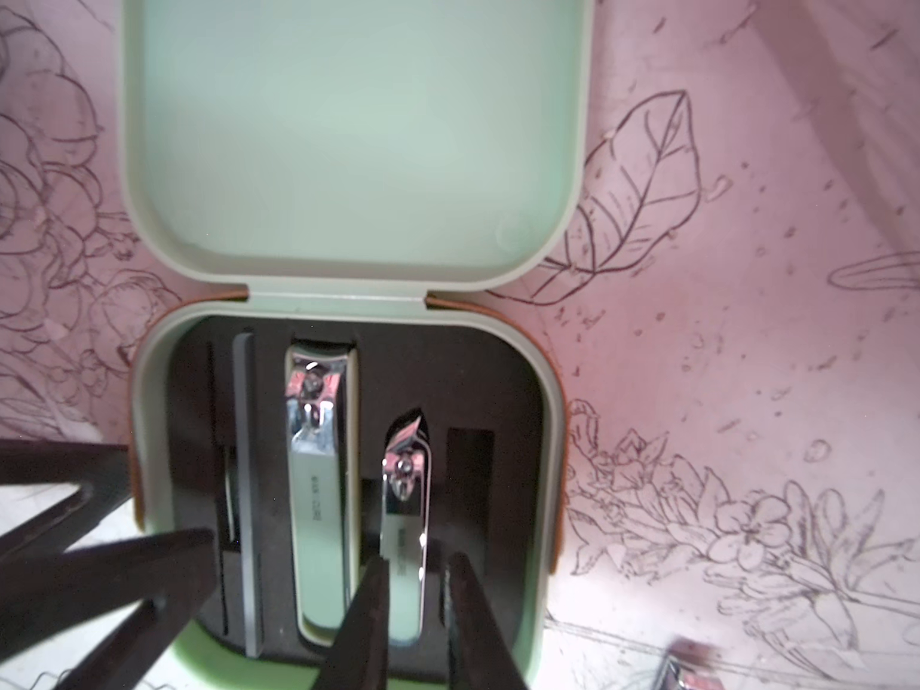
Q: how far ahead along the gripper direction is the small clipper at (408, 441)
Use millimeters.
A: 20 mm
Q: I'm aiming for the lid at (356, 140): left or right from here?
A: left
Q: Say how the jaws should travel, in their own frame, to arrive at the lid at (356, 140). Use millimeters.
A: 16 mm left, then 87 mm up, then 48 mm forward
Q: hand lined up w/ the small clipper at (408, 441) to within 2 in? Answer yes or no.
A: yes
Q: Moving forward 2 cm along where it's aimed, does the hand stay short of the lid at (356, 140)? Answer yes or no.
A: yes
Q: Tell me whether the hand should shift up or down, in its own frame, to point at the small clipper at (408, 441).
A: up
